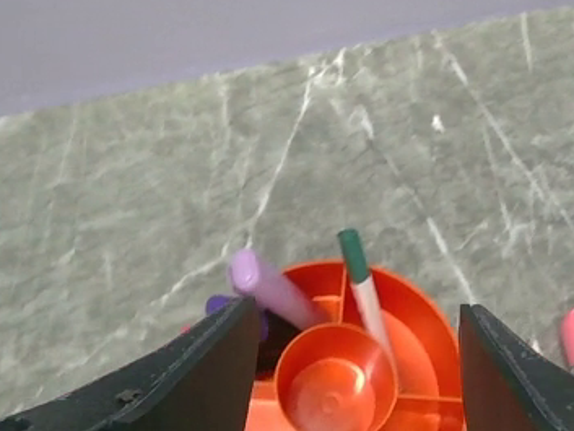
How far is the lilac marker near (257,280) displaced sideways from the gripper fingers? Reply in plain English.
Roughly 58 mm to the left for the lilac marker near (257,280).

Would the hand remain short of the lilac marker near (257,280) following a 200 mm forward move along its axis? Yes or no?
no

